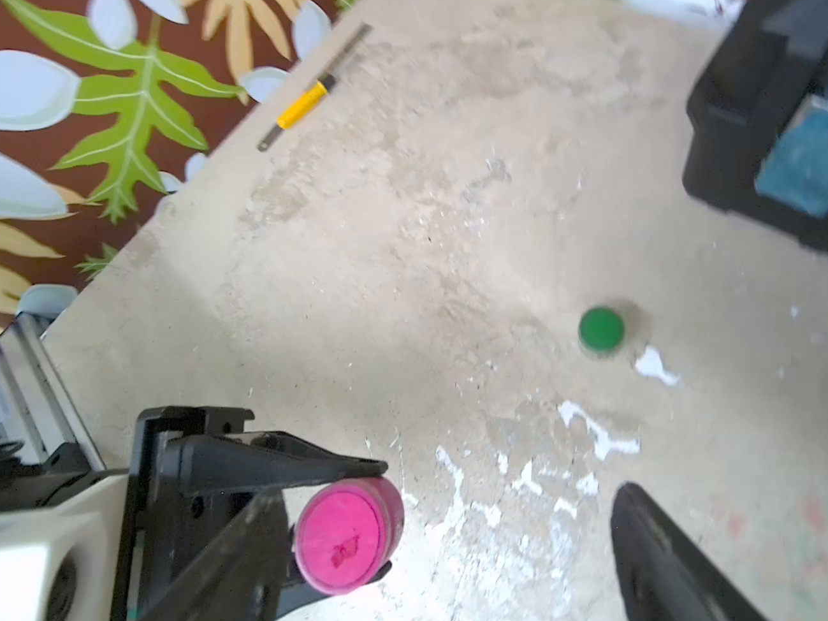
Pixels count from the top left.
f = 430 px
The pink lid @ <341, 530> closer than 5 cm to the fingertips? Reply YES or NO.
NO
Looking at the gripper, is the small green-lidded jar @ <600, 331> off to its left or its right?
right
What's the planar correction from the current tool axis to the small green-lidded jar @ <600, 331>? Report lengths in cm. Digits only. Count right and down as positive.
[11.2, 9.7]
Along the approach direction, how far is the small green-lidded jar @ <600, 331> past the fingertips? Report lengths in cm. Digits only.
20.5
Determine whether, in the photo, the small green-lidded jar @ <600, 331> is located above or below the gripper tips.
above
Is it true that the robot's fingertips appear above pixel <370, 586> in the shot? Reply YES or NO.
YES
